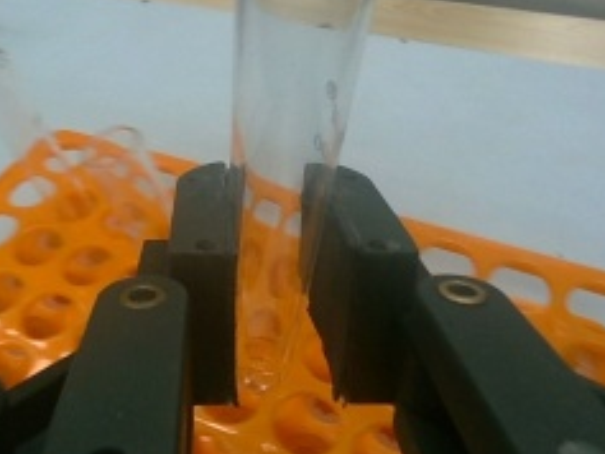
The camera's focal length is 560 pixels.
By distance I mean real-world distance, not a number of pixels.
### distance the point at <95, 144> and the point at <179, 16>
21 centimeters

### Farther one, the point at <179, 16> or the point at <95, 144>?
The point at <179, 16>

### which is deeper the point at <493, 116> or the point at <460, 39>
The point at <460, 39>

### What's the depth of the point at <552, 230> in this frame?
26 centimeters

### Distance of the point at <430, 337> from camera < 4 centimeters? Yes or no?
No

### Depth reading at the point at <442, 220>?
27 centimeters

